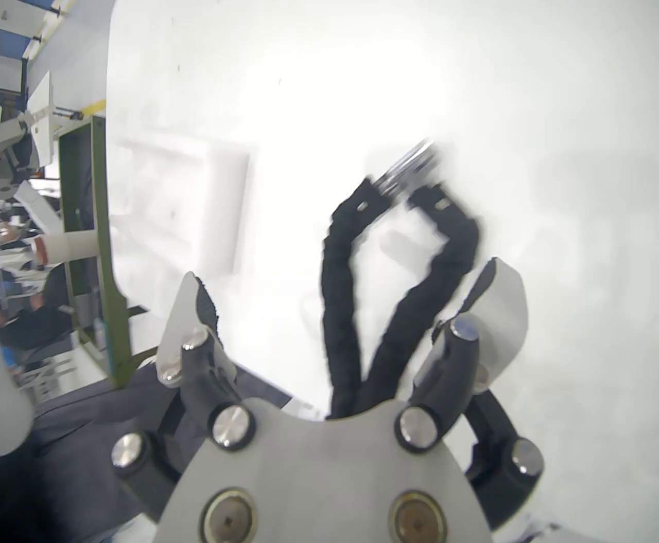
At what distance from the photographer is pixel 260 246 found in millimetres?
298

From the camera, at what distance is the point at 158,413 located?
0.073 m

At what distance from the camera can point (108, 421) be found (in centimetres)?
60.1

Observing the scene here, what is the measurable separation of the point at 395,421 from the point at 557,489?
10.16 inches

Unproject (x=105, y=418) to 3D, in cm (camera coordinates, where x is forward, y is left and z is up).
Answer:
(60.3, 60.2, -42.3)

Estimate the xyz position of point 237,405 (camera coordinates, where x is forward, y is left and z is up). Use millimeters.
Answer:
(59, 23, -36)

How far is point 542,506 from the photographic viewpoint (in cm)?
18.5

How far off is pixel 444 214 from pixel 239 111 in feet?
0.851

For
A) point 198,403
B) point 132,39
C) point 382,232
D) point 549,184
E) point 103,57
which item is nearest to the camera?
point 198,403

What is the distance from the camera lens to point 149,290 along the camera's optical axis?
0.456 metres

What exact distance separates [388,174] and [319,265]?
0.112m

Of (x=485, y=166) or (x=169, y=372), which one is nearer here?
(x=169, y=372)

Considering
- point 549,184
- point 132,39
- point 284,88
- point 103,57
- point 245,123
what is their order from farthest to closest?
1. point 103,57
2. point 132,39
3. point 245,123
4. point 284,88
5. point 549,184

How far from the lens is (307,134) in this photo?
244 millimetres

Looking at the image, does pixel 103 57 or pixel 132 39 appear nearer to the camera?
pixel 132 39

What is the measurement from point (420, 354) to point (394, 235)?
0.355ft

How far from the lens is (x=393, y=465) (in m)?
0.051

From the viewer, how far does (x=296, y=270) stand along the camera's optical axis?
0.276 metres

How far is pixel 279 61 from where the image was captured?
0.814 feet

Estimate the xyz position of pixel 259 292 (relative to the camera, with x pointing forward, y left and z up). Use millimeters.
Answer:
(310, 89, -40)

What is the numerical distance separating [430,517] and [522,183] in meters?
0.198

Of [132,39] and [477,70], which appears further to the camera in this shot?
[132,39]

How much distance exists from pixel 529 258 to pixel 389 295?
10.8cm
